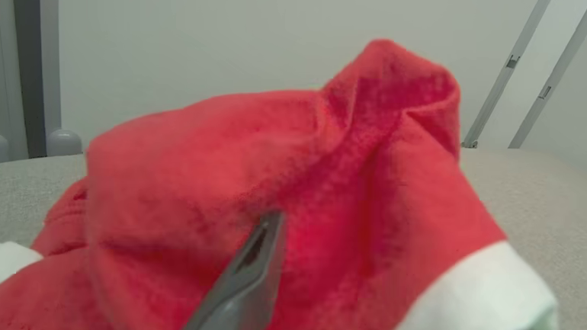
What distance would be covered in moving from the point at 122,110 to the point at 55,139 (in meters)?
0.093

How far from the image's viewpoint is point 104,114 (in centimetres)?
58.0

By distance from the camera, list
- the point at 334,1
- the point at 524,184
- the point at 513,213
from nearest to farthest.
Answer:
the point at 513,213 < the point at 524,184 < the point at 334,1

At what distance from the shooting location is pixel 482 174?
47.3cm

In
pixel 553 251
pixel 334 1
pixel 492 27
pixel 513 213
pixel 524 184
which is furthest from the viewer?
pixel 492 27

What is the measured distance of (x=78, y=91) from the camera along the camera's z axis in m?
0.549

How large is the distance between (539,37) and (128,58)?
3.405 feet

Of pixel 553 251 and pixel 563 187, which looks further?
pixel 563 187

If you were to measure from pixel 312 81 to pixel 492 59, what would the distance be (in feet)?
1.929

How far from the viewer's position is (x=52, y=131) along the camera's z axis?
55.8 centimetres

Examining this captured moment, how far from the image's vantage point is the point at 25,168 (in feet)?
1.037

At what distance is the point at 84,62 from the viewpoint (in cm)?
53.4

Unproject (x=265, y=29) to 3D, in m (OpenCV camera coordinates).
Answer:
(-0.042, -0.215, 0.633)

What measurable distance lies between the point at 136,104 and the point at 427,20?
0.596m

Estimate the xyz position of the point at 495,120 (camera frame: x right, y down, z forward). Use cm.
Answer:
(64.4, -15.0, 113.2)

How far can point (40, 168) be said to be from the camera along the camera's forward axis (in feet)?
1.043

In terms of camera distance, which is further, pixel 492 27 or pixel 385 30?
pixel 492 27

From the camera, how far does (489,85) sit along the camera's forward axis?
3.435ft

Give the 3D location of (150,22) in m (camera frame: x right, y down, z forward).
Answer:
(-0.186, -0.187, 0.547)

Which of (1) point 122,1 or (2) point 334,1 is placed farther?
(2) point 334,1

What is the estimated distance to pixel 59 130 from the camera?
1.842 ft

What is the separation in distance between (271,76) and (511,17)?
704mm

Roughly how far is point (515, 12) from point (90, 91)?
3.233 ft
